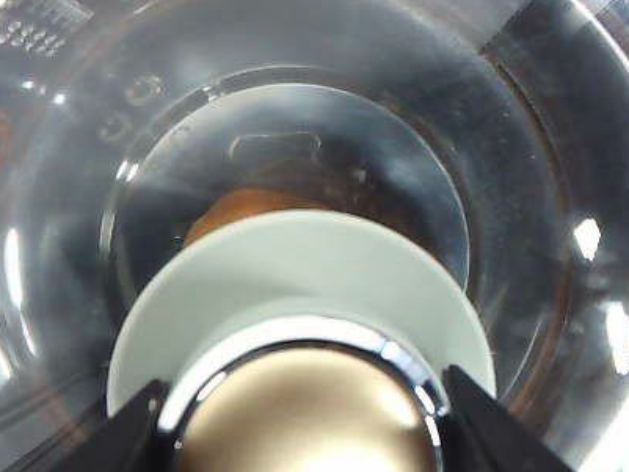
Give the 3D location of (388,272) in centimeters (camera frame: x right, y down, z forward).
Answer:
(1.3, 0.6, 12.8)

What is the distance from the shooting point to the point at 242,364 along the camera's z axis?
0.10 m

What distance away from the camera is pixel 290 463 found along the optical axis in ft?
0.34

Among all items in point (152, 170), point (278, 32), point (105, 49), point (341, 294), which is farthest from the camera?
point (152, 170)

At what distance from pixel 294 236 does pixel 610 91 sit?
0.10 meters

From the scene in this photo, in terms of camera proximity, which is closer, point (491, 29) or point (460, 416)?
point (460, 416)

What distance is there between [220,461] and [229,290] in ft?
0.10

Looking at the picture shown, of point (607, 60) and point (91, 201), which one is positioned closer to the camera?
point (607, 60)

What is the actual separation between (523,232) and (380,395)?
0.494 feet

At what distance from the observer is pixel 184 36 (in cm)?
22.0

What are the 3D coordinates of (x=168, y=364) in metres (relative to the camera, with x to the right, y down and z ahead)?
(-0.025, 0.022, 0.125)

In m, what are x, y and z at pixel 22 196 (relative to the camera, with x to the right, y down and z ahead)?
(-0.087, -0.012, 0.214)

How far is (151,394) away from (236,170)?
14.5 cm

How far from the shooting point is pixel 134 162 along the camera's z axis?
0.815 ft

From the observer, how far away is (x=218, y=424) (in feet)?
0.34

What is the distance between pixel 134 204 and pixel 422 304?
0.15 m

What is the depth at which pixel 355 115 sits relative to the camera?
9.91 inches

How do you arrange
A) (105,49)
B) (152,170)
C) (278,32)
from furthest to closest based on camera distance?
(152,170) → (278,32) → (105,49)

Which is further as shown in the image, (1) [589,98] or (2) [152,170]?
(2) [152,170]

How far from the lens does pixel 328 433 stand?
0.337 ft

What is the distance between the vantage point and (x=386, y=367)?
104mm

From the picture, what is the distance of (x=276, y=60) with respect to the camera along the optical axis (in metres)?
0.24

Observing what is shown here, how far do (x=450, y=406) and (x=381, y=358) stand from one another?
2.1cm
